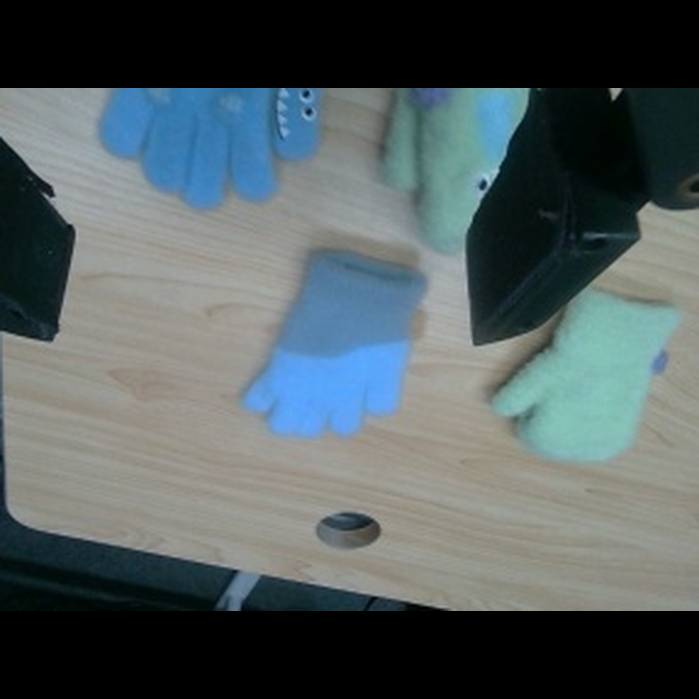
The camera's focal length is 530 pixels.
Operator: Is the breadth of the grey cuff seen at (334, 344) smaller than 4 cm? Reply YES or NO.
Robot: NO
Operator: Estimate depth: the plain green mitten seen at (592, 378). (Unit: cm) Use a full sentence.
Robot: Relative to the camera, the plain green mitten seen at (592, 378) sits at a depth of 28.1 cm.
